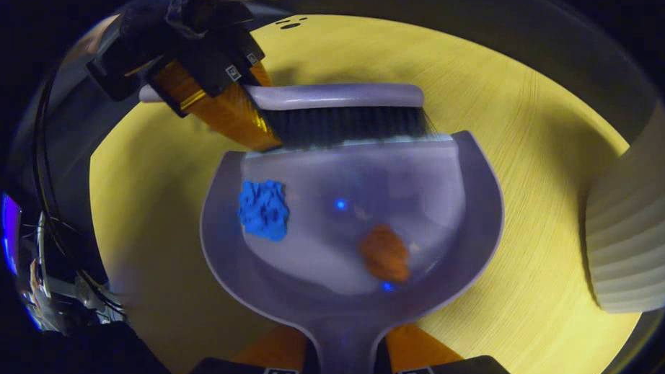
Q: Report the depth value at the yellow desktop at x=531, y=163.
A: 171 millimetres.
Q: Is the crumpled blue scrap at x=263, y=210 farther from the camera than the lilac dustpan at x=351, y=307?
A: Yes.
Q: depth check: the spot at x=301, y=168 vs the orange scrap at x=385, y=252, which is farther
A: The spot at x=301, y=168.
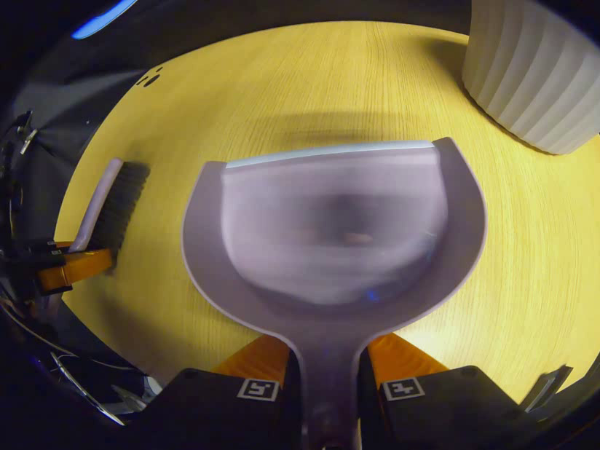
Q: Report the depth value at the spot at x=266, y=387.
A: 67 millimetres.
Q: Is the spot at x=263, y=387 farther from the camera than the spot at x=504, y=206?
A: No.
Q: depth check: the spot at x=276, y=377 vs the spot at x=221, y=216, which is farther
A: The spot at x=221, y=216.
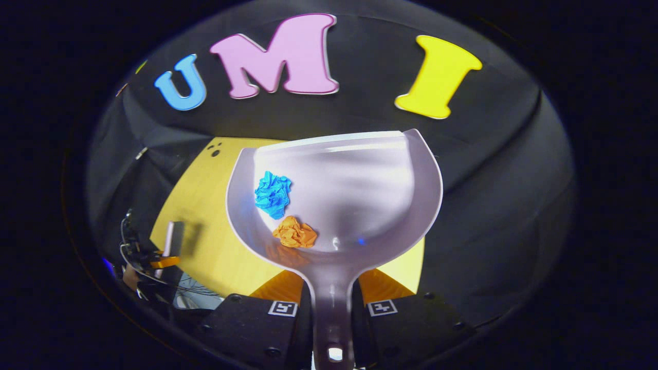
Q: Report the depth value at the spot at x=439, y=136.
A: 369 millimetres.
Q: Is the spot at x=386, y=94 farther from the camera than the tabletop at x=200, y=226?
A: No.
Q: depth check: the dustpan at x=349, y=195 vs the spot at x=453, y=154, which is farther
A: The spot at x=453, y=154.
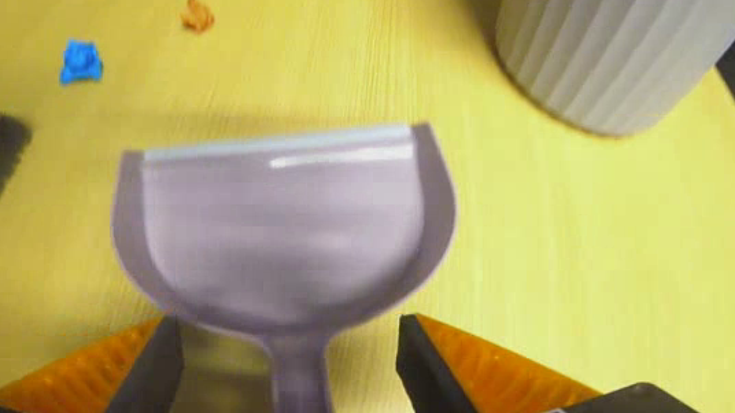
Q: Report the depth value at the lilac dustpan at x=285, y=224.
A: 270 millimetres.
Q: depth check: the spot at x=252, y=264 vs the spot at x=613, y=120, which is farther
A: The spot at x=613, y=120.
